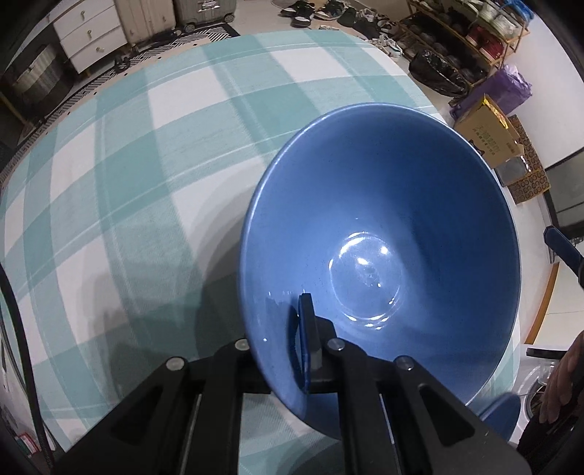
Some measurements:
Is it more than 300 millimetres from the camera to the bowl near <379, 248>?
No
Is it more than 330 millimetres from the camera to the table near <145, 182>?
No
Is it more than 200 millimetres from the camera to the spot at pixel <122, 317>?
No
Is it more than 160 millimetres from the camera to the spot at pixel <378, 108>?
No
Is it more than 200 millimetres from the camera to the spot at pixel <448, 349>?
No
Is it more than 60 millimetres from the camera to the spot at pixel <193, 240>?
Yes
